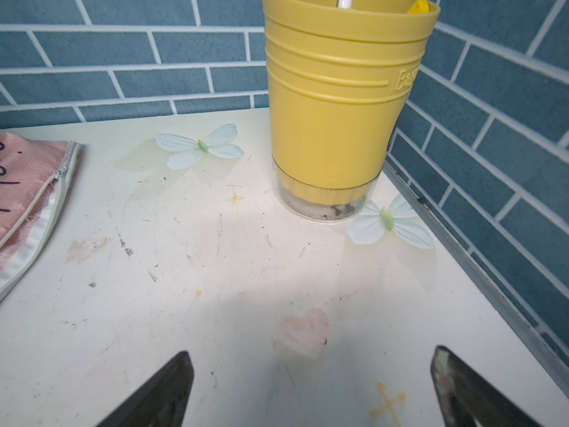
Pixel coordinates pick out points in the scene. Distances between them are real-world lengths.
The straight-line distance between the spot at (197, 47) and the spot at (68, 210) is 10 inches.
distance from the spot at (428, 349) to the spot at (183, 104) is roughly 17 inches
From the lens, the spot at (68, 210) is about 10 inches away.
Measured in 3D, the distance from the spot at (256, 140) to the spot at (379, 125) is 8 inches.
The distance between the lens and the spot at (183, 104) is 15 inches.
Checking the spot at (121, 282) against the spot at (197, 47), the farther from the camera turns out to be the spot at (197, 47).
Looking at the spot at (256, 140) and the spot at (379, 125), the one further back is the spot at (256, 140).
